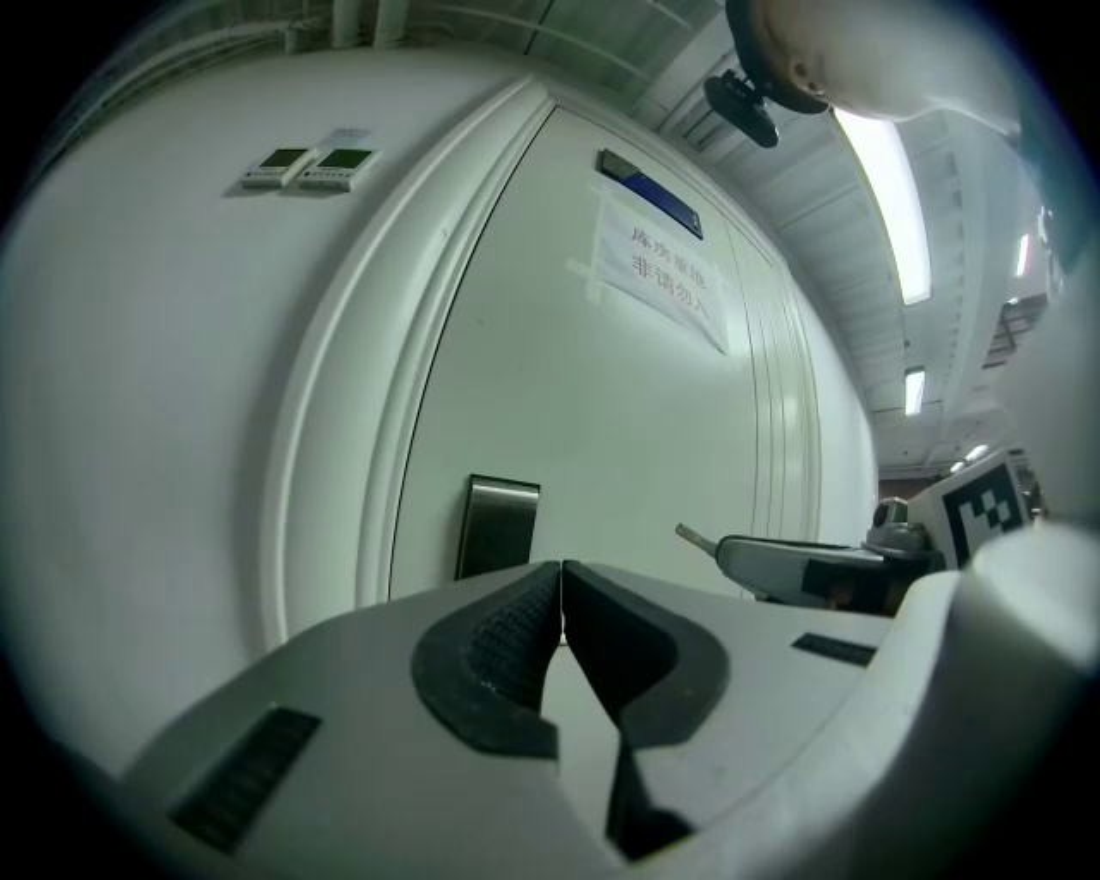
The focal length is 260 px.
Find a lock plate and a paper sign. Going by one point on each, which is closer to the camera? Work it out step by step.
Lock plate: pixel (497, 525), depth ≈ 22.6 cm
Paper sign: pixel (660, 267), depth ≈ 38.1 cm
Compare the depths: 22.6 < 38.1
Closer: lock plate
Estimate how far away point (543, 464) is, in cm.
26.2
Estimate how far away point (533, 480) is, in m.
0.255
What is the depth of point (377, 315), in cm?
19.3
